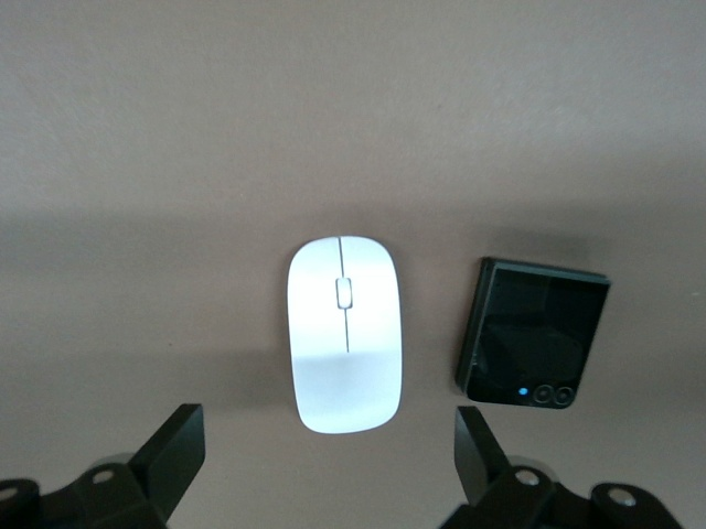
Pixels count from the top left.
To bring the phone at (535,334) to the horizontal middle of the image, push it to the left.
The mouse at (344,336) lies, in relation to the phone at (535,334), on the left side of it in the image.
